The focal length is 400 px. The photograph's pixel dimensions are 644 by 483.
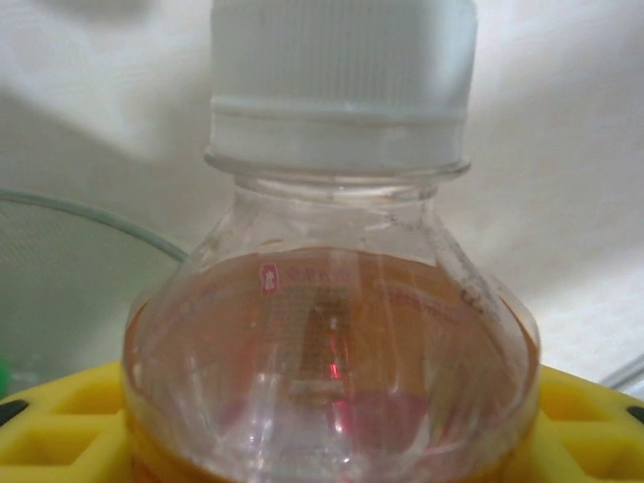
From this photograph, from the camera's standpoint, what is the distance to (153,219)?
0.337 metres

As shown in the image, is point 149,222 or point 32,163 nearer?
point 32,163

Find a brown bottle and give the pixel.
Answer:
[332, 332]

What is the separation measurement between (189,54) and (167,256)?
0.447 feet

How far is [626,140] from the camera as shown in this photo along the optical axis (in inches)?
13.88

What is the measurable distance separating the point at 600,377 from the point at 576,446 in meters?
0.775

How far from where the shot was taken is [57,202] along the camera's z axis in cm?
23.8

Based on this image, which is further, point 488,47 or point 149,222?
point 149,222

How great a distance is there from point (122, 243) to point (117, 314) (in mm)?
51

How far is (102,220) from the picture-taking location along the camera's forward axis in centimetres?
25.2

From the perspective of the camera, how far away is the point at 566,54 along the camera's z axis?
0.969ft

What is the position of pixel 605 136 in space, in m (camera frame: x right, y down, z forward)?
(0.253, -0.092, 0.347)

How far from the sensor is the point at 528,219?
39.9cm

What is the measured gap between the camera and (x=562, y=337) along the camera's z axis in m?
0.557

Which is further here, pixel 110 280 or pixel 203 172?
pixel 203 172

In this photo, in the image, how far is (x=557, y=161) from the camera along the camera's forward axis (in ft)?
1.171

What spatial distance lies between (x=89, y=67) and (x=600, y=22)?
0.361 m

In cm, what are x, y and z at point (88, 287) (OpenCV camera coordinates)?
(-15.2, 3.1, 25.5)
